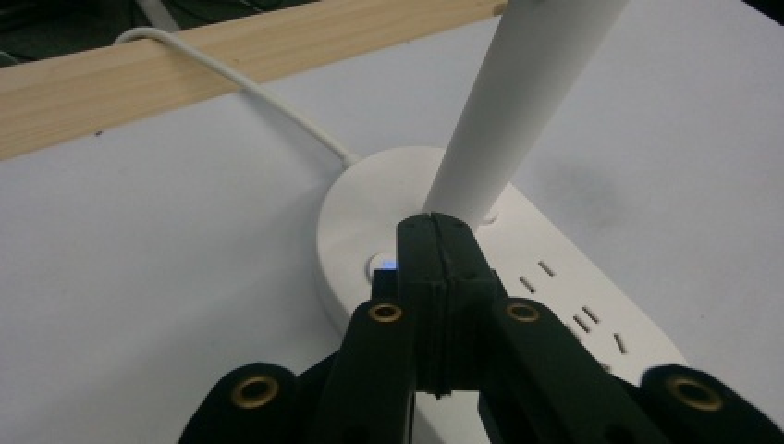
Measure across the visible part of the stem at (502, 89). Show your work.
Real size ≈ 2.1 cm
Edges: (478, 73), (548, 120)
Apparent size = √((548 − 478)² + (120 − 73)²) = 84 px
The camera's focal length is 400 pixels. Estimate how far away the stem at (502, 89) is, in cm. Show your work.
Distance = focal length × real size / apparent size = 400 × 2.1 / 84 = 10.0 cm
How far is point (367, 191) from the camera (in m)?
0.170
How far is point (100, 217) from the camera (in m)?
0.177
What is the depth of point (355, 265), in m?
0.152
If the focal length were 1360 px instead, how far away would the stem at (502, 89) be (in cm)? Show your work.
Distance = focal length × real size / apparent size = 1360 × 2.1 / 84 = 34.0 cm
